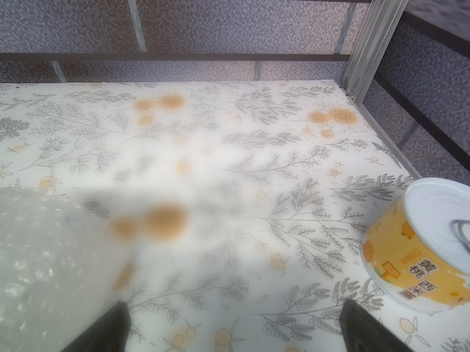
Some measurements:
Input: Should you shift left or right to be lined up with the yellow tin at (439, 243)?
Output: Right for the yellow tin at (439, 243).
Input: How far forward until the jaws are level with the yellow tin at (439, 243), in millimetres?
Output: Looks like 44 millimetres.
